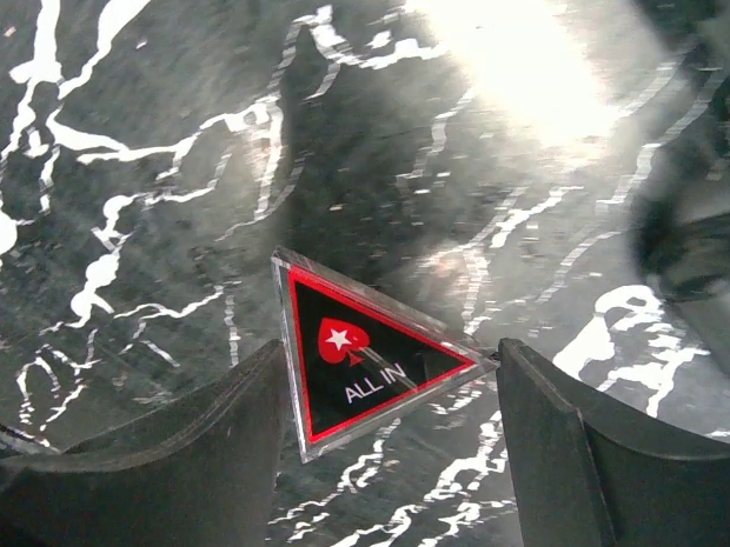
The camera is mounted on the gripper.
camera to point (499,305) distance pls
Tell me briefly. It's roughly 7.5 inches from the lens.
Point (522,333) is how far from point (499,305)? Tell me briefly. Just about 0.6 inches.
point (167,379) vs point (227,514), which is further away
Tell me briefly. Point (167,379), I'd say.
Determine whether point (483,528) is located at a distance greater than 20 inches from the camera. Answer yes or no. no
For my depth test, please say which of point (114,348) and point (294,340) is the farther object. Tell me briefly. Farther: point (114,348)
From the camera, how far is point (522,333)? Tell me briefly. It's 7.8 inches away.
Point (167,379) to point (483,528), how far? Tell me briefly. approx 6.5 inches
